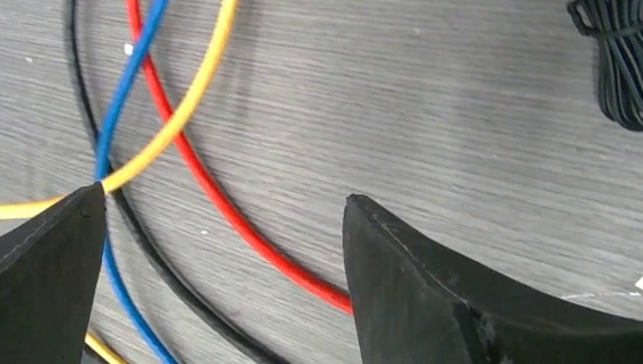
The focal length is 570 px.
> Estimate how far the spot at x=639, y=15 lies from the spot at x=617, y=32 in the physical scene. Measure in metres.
Approximately 0.008 metres
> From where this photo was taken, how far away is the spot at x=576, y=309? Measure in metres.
Approximately 0.080 metres
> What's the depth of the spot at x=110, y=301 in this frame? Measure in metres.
Approximately 0.330 metres
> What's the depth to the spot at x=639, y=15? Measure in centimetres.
Approximately 16.6 centimetres
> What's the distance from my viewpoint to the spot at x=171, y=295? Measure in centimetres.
Approximately 30.3 centimetres
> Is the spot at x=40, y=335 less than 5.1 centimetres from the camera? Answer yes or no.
No
